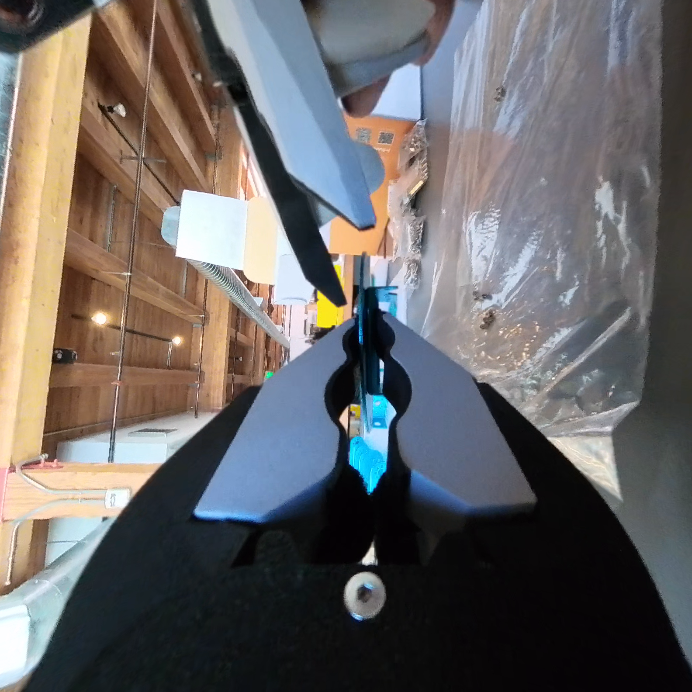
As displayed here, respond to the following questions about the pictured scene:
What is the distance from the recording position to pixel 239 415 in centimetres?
8.7

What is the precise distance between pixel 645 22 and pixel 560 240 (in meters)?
0.066

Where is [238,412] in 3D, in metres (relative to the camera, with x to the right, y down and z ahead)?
(-0.026, 0.016, 0.088)

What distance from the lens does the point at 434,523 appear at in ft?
0.222

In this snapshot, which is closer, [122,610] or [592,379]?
[122,610]

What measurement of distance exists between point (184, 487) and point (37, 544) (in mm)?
4309

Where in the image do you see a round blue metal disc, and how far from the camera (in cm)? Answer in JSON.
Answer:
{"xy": [366, 353], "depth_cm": 13.2}

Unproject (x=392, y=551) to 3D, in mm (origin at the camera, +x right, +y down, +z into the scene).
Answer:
(13, 55, 92)

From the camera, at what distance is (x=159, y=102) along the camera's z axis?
195.23 inches

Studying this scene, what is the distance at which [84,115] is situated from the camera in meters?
3.567

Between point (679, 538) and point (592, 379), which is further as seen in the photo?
point (592, 379)

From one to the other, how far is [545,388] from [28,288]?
3266 mm

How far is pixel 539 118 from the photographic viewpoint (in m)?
0.155

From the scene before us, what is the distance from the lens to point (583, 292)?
12.1cm

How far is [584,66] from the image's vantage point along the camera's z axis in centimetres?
12.8

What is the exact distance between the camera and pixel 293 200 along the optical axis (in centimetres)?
16.3

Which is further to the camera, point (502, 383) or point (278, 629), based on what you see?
point (502, 383)

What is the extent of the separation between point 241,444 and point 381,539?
4.6 centimetres
